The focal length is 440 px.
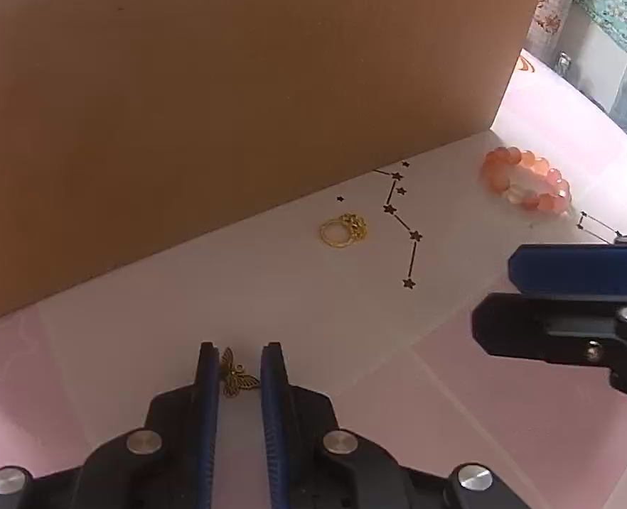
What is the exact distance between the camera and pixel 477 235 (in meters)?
0.192

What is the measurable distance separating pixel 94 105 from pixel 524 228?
195 millimetres

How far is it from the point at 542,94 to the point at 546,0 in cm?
157.8

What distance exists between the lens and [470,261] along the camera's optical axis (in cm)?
18.0

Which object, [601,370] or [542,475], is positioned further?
[601,370]

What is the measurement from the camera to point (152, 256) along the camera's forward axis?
0.153 m

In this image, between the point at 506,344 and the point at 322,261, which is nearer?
the point at 506,344

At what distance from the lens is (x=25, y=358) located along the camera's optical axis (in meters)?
0.118

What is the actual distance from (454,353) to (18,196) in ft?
0.488

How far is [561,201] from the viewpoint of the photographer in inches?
8.47

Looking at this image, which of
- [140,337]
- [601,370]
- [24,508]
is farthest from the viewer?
[601,370]

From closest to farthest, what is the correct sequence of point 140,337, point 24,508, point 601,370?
point 24,508 → point 140,337 → point 601,370

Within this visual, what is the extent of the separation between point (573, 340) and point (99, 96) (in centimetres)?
13.2

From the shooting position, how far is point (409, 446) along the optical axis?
0.405 ft

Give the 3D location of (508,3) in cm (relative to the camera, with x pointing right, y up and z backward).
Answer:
(9.9, 11.7, -17.1)

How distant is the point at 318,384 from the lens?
0.133m

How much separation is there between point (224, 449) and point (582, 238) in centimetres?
20.7

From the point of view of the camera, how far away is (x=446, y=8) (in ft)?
0.489

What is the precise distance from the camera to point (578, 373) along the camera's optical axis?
151 millimetres

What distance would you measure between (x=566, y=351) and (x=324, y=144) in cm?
11.5

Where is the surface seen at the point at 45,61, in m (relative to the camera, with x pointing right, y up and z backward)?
(-0.059, 0.045, -0.079)

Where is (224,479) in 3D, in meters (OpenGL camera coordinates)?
(-0.023, -0.063, -0.108)

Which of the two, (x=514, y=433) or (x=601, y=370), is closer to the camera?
(x=514, y=433)
